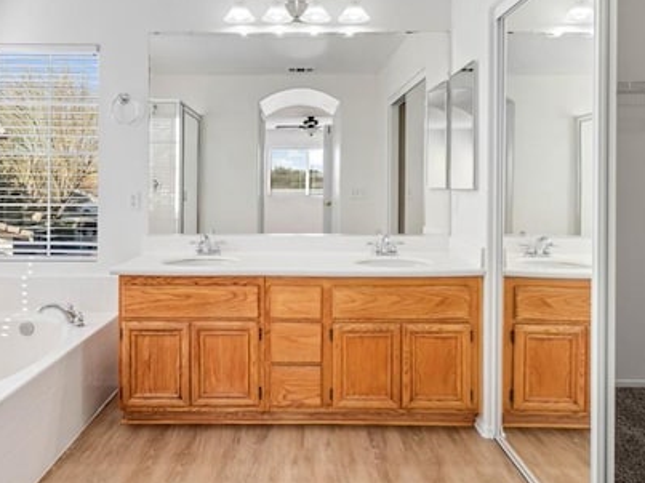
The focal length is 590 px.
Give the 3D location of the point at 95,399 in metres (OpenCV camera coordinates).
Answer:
(-1.20, 0.83, 3.11)

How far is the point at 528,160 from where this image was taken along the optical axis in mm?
2495

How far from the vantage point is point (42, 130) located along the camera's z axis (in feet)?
11.3

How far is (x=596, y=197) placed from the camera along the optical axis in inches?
76.5

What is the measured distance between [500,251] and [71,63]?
2685mm

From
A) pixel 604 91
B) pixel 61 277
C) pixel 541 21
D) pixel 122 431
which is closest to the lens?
pixel 604 91

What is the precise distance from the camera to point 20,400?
2285 millimetres

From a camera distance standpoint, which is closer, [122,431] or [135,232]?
[122,431]

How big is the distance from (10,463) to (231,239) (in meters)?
1.72

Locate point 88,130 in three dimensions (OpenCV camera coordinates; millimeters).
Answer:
(-1416, -674, 3453)

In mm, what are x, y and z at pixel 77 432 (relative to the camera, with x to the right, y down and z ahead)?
(-1187, 922, 2852)

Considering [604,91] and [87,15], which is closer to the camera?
[604,91]

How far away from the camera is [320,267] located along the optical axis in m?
3.01

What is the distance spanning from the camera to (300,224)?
141 inches

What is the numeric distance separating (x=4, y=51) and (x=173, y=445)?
98.7 inches

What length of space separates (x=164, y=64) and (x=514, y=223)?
2.20m

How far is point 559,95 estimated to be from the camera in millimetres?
2206

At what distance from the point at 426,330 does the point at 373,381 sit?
37cm

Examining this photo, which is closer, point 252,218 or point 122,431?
point 122,431

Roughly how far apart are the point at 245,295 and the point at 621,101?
74.7 inches

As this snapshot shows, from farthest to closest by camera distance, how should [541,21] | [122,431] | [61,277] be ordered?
1. [61,277]
2. [122,431]
3. [541,21]

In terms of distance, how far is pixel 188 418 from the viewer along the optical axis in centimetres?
299

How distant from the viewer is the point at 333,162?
356 cm
